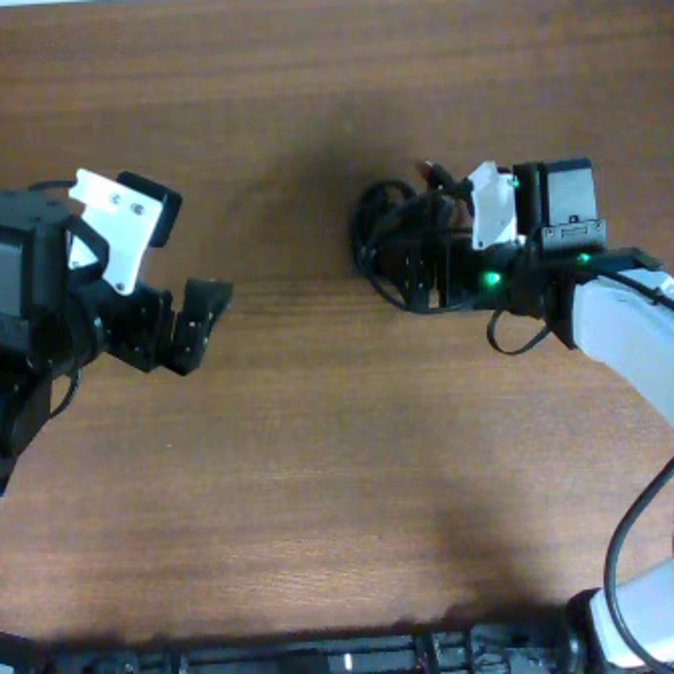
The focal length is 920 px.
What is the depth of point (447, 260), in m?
0.81
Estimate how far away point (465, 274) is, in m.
0.82
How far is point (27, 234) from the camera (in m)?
0.51
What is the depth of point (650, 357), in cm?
56.2
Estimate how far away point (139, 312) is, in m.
0.63
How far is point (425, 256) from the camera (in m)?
0.83
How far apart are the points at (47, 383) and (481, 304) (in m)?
0.44
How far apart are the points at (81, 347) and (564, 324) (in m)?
0.35
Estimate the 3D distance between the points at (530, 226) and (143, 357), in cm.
33.0
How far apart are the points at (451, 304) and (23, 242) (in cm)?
43.6
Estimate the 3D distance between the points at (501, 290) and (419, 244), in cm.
8.5
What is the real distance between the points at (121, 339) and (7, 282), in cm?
13.3
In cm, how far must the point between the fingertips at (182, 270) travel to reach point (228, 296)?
5.3
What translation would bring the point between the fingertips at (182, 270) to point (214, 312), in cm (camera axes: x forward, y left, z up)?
-3.6, -2.7, -3.3
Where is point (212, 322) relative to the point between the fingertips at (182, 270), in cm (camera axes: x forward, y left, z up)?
-4.3, -2.6, -4.1
